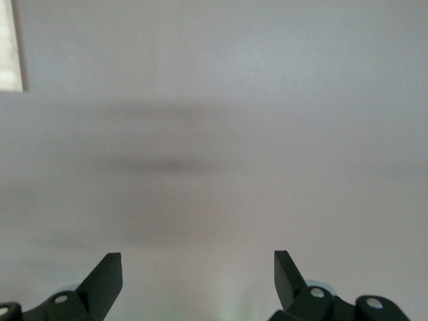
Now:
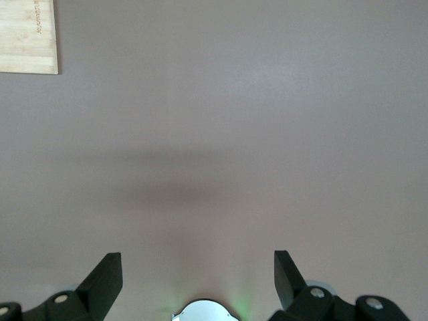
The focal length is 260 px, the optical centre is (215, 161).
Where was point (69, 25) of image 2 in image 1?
[34, 31]
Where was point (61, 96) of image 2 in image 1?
[29, 118]
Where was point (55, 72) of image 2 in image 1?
[19, 89]
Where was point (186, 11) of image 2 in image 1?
[180, 21]
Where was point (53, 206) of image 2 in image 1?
[24, 239]
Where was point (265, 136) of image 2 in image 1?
[270, 172]
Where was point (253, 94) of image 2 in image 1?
[258, 124]
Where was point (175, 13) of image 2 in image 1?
[166, 23]
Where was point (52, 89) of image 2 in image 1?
[17, 109]
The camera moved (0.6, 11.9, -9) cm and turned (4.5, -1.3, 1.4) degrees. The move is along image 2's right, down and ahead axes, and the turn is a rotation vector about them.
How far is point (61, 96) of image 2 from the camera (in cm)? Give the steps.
Same point in image 1: (29, 118)
Lens distortion: small
Corrected for the turn = (29, 118) rotated by (-4.5, 1.3, -1.4) degrees = (39, 144)
Parallax in y = 144 - 96 = 48 px
Pixels from centre = 144 - 161 = -17 px
Depth = (focal length × move down - pixels from centre × move ahead) / parallax = (260 × 11.9 - (-17) × (-9)) / 48 = (3094 - 153) / 48 = 2941 / 48 = 61.3 cm
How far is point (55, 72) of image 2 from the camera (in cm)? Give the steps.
Same point in image 1: (19, 89)
Lens distortion: small
Corrected for the turn = (19, 89) rotated by (-4.5, 1.3, -1.4) degrees = (30, 116)
Parallax in y = 116 - 72 = 44 px
Pixels from centre = 116 - 161 = -45 px
Depth = (focal length × move down - pixels from centre × move ahead) / parallax = (260 × 11.9 - (-45) × (-9)) / 44 = (3094 - 405) / 44 = 2689 / 44 = 61.1 cm
